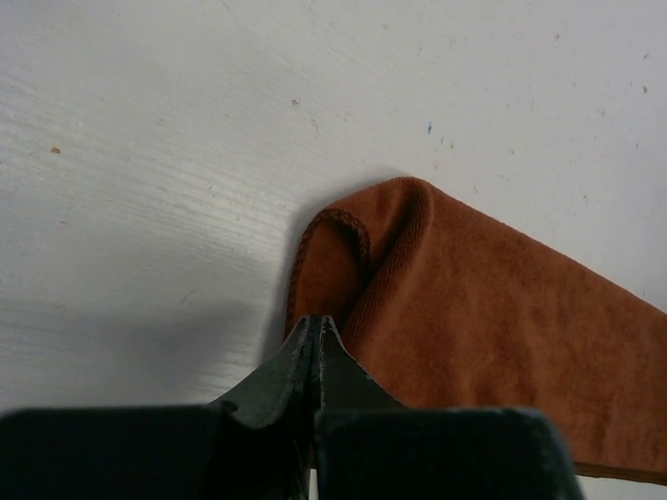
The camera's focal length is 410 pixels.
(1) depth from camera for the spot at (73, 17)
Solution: Depth: 12.8 centimetres.
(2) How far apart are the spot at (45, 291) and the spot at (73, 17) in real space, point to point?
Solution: approx 8.8 centimetres
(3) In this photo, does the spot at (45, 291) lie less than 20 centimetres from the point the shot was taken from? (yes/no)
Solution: Yes.
